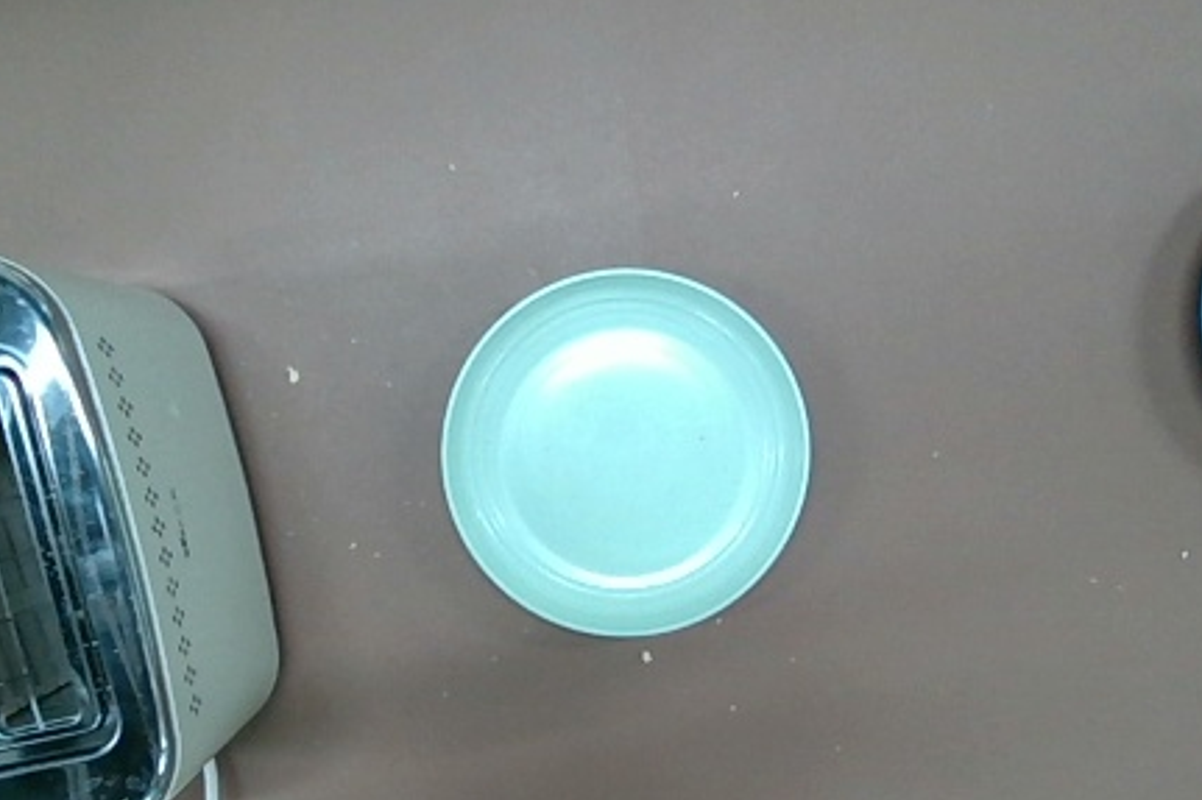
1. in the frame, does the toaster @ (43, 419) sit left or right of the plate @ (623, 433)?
Left
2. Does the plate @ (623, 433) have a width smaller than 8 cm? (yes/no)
No
